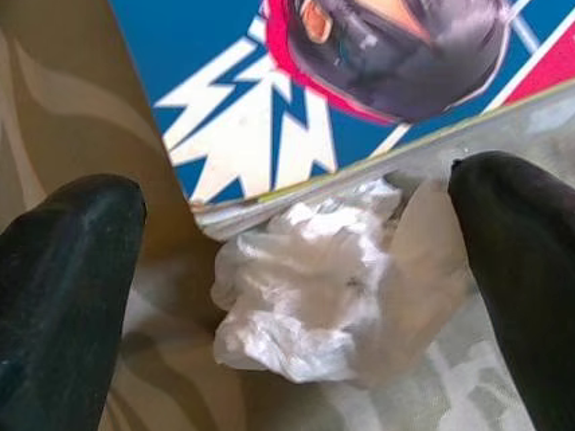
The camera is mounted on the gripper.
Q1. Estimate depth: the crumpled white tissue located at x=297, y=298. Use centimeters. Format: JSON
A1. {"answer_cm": 9.7}

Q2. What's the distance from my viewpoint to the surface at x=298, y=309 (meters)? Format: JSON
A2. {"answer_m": 0.096}

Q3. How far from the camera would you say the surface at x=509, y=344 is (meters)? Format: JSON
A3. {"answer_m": 0.087}

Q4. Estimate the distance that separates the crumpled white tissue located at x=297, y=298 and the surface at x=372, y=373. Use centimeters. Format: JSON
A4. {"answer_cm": 1.9}

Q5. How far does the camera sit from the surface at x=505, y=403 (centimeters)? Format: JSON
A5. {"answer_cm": 9.8}

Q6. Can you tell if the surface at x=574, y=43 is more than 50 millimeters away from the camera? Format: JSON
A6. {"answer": true}

